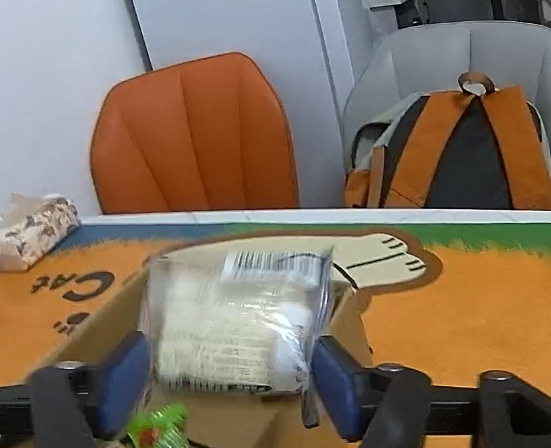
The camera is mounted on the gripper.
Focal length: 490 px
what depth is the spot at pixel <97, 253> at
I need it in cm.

The distance from the camera to the spot at pixel <97, 253> is 64 cm.

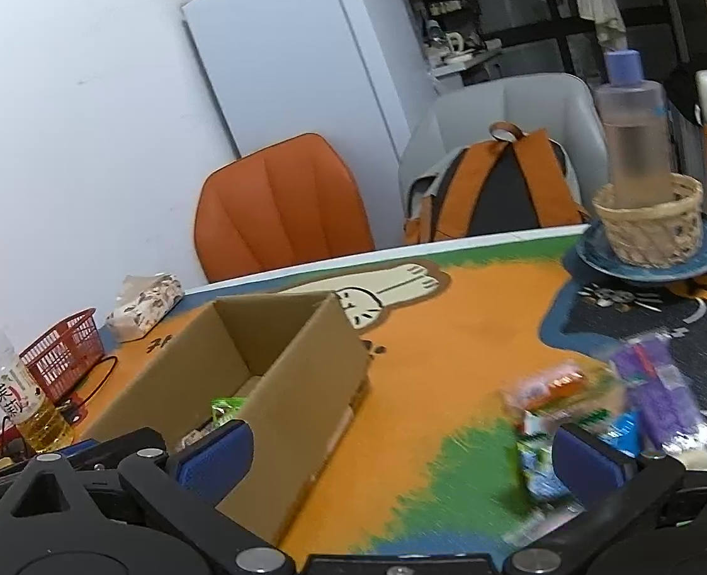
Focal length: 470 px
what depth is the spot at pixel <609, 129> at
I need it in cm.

The distance from the camera to the spot at pixel <609, 129> is 36 cm.

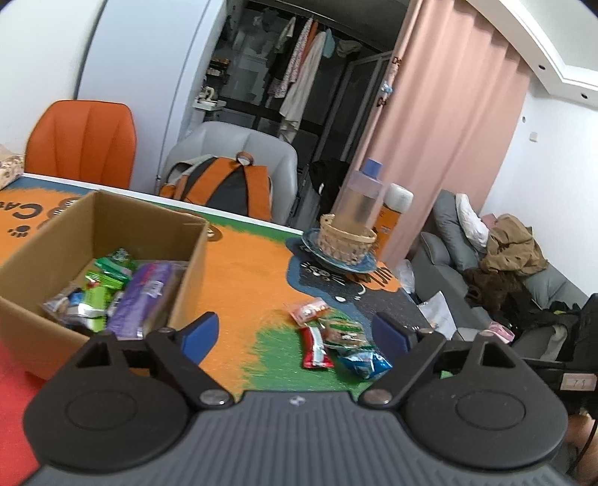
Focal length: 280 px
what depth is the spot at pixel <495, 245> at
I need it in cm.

The distance from the camera to the spot at pixel <495, 245> is 170 cm.

